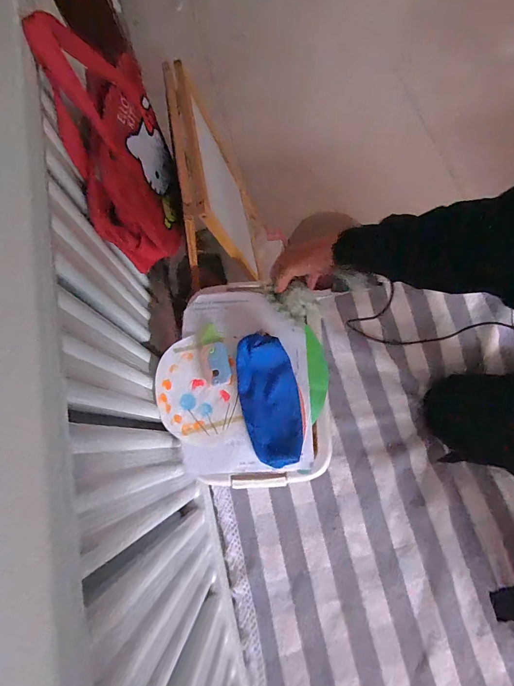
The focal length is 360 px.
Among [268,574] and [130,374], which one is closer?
[130,374]

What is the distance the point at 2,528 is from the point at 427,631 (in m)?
0.751

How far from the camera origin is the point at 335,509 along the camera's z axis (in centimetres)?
71.9

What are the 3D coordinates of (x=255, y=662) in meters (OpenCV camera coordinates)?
(-0.002, 0.557, 0.660)

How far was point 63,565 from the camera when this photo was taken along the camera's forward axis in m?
0.243

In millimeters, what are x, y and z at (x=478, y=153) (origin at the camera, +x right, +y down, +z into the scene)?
(1092, -938, 1689)

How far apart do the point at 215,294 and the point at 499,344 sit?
0.604 metres

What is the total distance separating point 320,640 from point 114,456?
1.870 feet

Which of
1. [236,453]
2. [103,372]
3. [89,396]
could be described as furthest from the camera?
[236,453]

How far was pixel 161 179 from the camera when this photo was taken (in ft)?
1.893

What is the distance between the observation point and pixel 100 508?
12.70 inches

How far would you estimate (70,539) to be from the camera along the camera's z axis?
0.862ft

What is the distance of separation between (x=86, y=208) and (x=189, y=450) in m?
0.377

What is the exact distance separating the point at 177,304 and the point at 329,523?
622 millimetres

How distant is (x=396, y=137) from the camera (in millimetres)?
1816

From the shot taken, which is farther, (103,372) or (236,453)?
(236,453)

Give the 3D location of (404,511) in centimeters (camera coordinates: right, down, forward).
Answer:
(28.9, 32.8, 71.6)

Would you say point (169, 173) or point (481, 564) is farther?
point (481, 564)

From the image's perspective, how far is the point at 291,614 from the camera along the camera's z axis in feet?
2.229

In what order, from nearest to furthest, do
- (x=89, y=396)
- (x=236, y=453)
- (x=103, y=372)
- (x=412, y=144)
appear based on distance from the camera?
(x=89, y=396), (x=103, y=372), (x=236, y=453), (x=412, y=144)

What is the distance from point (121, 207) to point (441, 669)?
928 millimetres

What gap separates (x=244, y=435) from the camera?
1.899ft

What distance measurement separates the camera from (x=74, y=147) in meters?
0.424
